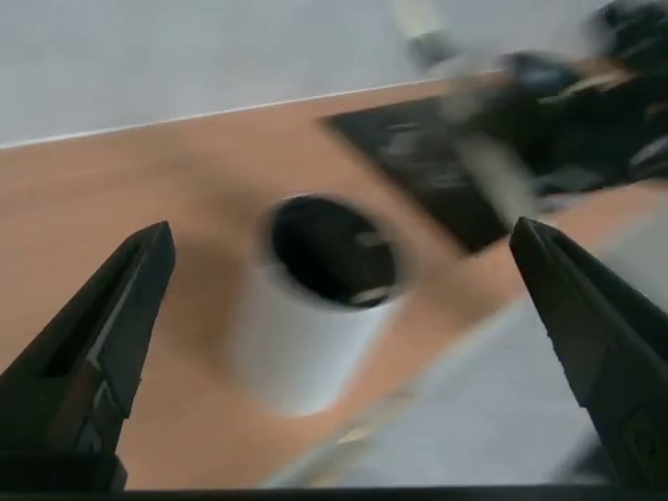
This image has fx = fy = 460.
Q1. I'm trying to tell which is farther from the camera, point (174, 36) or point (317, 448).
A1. Point (174, 36)

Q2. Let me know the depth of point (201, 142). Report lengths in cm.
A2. Roughly 78.0 centimetres

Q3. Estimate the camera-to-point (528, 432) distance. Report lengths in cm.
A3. Roughly 147.2 centimetres

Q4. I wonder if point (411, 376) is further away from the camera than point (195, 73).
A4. Nope

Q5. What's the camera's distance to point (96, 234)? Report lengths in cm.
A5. Roughly 57.9 centimetres

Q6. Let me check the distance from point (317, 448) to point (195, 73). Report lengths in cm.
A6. Roughly 64.7 centimetres

